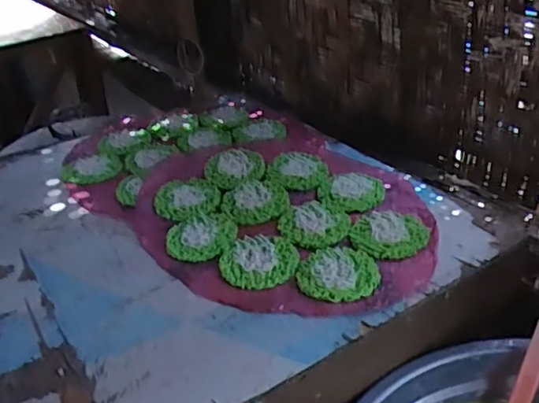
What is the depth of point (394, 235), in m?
0.61
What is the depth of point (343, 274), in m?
0.56
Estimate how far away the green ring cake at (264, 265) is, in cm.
58.4
